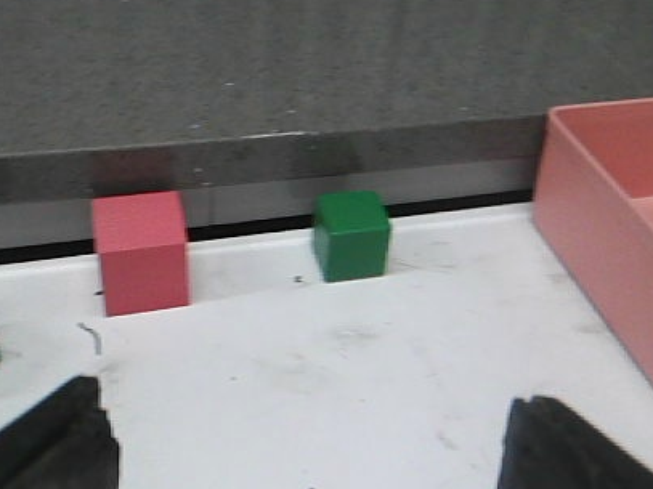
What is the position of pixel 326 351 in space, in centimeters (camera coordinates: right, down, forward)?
(0.0, 7.4, 54.2)

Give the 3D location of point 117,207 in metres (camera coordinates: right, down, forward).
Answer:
(-0.146, -0.026, 0.552)

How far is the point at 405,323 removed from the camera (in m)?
0.570

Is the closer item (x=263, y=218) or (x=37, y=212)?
(x=37, y=212)

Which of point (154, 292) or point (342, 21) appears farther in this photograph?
point (342, 21)

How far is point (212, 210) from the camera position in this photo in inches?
24.22

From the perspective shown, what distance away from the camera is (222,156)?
0.576 m

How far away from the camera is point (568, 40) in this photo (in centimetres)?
74.2

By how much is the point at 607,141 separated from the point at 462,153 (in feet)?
0.401

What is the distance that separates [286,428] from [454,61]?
366 millimetres

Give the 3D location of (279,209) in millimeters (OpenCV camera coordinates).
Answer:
(-37, -28, 631)

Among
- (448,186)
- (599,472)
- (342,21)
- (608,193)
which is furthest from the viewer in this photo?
(342,21)

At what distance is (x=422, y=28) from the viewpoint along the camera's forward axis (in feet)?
2.418

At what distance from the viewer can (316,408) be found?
19.87 inches

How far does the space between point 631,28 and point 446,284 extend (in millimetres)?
357

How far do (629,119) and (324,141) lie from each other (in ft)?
0.829

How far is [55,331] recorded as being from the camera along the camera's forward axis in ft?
1.767

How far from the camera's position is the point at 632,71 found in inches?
27.62

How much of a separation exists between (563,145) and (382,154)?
137 mm

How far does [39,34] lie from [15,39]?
0.067ft

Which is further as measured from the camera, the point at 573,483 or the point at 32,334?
the point at 32,334

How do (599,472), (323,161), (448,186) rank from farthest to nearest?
(448,186)
(323,161)
(599,472)

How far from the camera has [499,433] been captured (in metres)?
0.499
